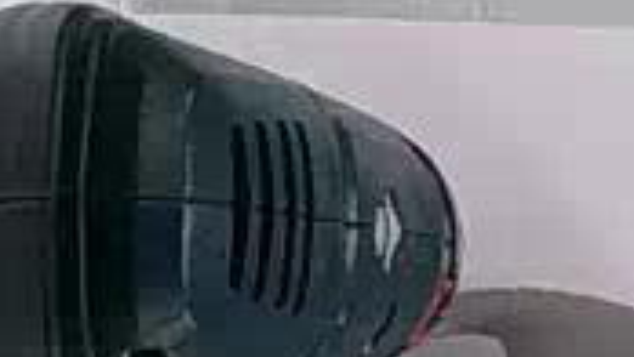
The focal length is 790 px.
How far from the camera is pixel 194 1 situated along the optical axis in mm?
895

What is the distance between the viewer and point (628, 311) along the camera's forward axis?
27.2 centimetres

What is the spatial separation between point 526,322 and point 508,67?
0.381 feet

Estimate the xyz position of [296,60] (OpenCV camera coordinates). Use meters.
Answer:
(-0.009, -0.049, 0.333)

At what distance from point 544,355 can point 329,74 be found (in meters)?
0.143

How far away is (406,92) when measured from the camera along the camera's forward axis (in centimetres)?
33.4

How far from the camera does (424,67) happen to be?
33.3 centimetres

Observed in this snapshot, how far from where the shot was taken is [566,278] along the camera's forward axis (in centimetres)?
34.0

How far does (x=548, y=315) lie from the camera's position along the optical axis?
268 mm

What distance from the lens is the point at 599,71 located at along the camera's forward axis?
0.333m

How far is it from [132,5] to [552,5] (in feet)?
1.547

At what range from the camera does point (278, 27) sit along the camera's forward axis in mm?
332

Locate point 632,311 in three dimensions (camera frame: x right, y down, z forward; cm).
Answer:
(10.9, 4.6, 27.3)

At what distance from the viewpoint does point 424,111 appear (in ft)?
1.097

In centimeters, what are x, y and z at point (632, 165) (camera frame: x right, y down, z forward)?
(13.3, -0.5, 33.6)
